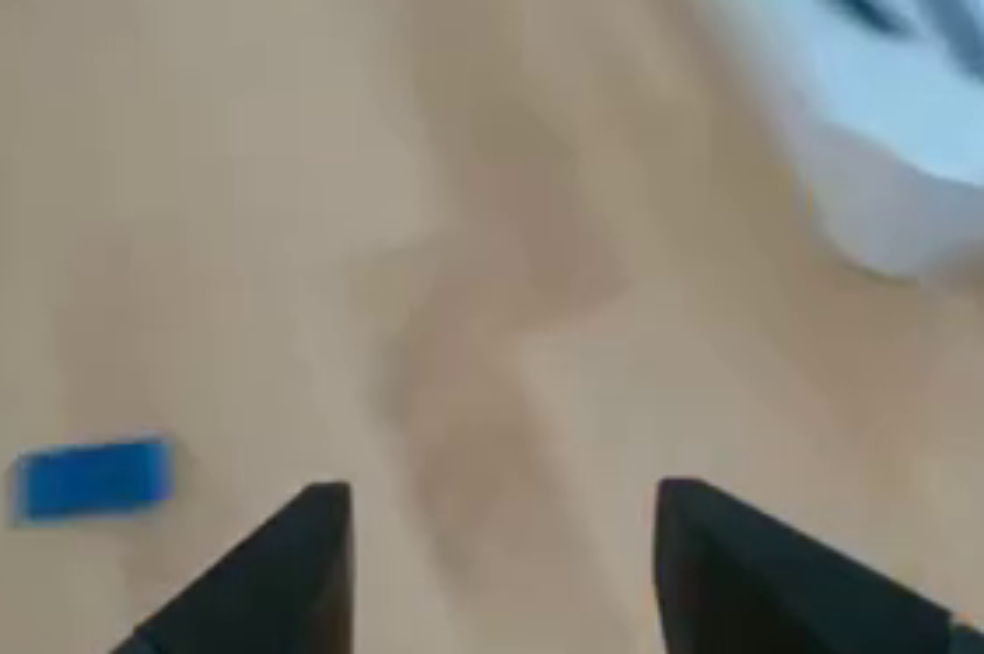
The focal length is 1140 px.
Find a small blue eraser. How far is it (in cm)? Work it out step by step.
Position in the image: (99, 480)
Edge pixels: (12, 489), (169, 471)
Apparent size = sqrt((169 - 12)**2 + (489 - 471)**2) = 158 px
Physical size ~ 5.2 cm
Distance = focal length * physical size / apparent size = 1140 * 5.2 / 158 = 37.5 cm
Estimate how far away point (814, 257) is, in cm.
36.4
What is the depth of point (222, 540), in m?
0.35
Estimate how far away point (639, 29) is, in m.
0.40
